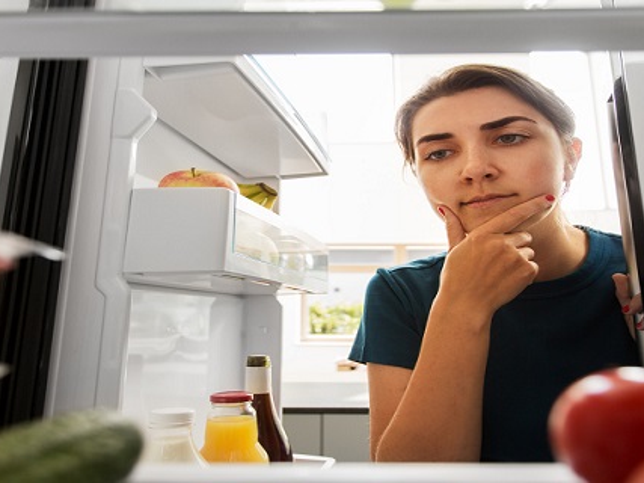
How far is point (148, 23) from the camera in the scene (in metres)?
0.29

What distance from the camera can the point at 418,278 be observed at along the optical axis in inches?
40.9

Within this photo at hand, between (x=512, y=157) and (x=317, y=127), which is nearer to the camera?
(x=512, y=157)

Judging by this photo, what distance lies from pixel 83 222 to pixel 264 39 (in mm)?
550

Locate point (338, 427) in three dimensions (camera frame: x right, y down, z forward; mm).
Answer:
(72, 791, 2147)

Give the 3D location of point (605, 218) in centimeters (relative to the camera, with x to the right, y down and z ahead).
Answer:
(144, -12, 253)

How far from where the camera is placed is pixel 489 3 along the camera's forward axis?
0.29 metres

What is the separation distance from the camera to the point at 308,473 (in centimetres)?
22

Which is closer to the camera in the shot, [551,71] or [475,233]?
[475,233]

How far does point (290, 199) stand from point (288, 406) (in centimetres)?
122

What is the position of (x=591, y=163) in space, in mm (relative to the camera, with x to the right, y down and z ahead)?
(1425, -410, 2634)

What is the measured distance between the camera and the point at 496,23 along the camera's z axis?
11.0 inches

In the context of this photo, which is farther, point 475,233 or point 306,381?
point 306,381

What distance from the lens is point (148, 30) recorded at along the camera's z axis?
29cm

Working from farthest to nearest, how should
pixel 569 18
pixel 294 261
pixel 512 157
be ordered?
pixel 294 261, pixel 512 157, pixel 569 18

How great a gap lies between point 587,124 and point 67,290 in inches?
110

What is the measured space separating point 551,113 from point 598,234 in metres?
0.31

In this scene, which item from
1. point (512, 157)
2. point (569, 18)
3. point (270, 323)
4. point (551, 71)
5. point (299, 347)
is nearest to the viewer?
point (569, 18)

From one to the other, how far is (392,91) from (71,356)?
3024 mm

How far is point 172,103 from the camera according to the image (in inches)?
39.7

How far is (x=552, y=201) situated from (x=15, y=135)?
0.81 metres

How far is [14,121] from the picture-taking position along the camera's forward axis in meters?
0.68

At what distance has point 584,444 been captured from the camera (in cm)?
20
